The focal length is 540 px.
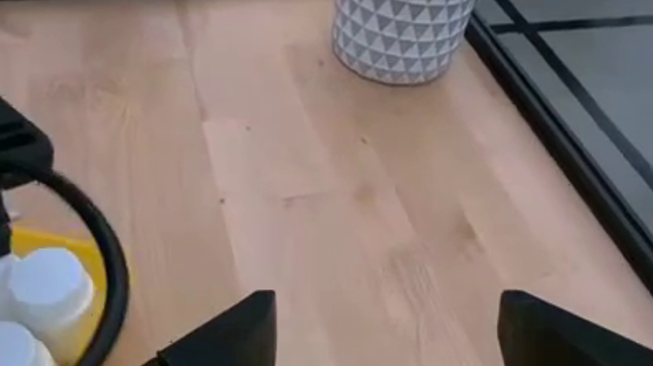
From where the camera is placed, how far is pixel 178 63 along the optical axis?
0.515 m

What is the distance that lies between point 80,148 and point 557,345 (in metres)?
0.422

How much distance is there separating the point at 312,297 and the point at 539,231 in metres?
0.194

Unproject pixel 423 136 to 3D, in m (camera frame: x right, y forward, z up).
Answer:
(0.087, 0.482, 0.041)

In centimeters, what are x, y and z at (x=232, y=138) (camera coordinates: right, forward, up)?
(-7.9, 45.6, 3.7)

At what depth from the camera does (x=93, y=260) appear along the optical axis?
35.2 centimetres

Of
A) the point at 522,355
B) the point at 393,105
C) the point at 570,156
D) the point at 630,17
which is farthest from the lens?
the point at 630,17

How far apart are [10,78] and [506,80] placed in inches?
18.07

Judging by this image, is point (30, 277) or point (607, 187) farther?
point (607, 187)

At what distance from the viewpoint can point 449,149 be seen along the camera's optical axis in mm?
474

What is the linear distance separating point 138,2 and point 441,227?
39.6 centimetres

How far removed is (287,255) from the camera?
383 mm

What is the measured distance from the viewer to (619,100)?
2011 millimetres

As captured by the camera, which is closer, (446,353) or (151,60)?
(446,353)

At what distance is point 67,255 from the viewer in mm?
278

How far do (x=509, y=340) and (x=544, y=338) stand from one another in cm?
1.4

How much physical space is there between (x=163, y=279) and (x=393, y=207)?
18.1 centimetres

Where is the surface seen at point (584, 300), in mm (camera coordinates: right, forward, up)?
(189, 382, -86)

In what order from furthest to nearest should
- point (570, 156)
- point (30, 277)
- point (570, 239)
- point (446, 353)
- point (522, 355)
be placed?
point (570, 156), point (570, 239), point (446, 353), point (30, 277), point (522, 355)

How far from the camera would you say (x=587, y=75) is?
2.098 meters

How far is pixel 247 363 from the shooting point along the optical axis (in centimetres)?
8.1

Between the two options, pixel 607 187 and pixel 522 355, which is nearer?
pixel 522 355

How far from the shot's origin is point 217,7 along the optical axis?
0.585m
